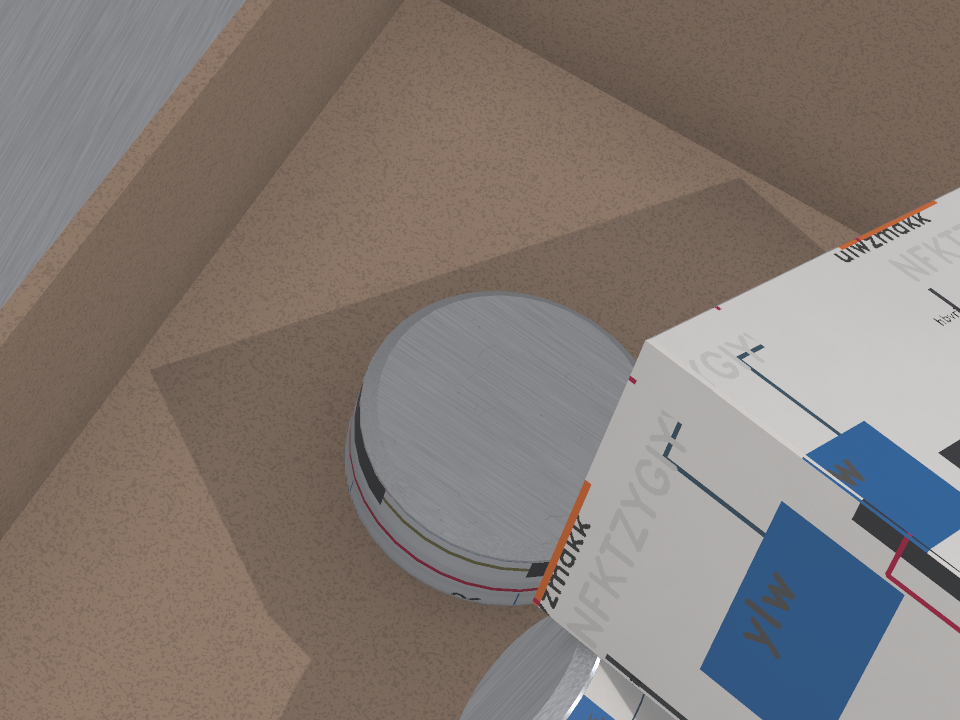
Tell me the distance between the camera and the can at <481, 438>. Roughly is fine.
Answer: 78cm
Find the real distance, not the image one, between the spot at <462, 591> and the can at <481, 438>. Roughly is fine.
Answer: 4cm
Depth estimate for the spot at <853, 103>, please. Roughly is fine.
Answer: 85cm
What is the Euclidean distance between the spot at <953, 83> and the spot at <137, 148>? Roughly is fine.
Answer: 25cm
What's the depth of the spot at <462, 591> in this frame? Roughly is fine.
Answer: 79cm
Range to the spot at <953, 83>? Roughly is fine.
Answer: 82cm
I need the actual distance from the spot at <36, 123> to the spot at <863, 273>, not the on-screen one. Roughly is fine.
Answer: 28cm
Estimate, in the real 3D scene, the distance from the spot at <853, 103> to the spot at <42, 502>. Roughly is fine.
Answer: 26cm
